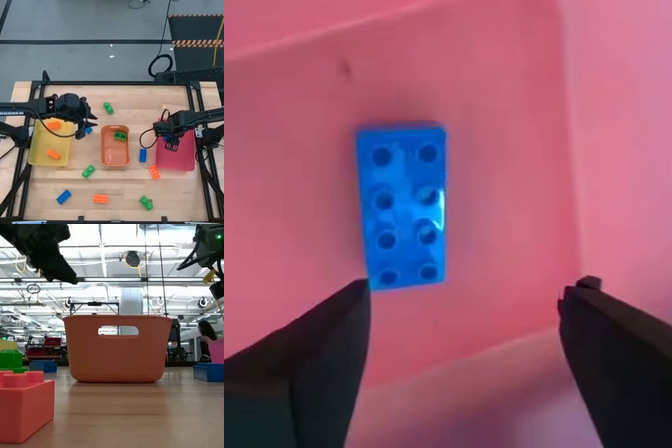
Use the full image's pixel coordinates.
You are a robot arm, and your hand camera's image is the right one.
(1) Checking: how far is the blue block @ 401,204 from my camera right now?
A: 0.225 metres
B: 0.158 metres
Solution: B
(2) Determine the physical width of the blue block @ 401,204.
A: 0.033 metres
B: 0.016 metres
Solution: A
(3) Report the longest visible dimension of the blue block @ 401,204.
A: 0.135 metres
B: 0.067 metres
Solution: B
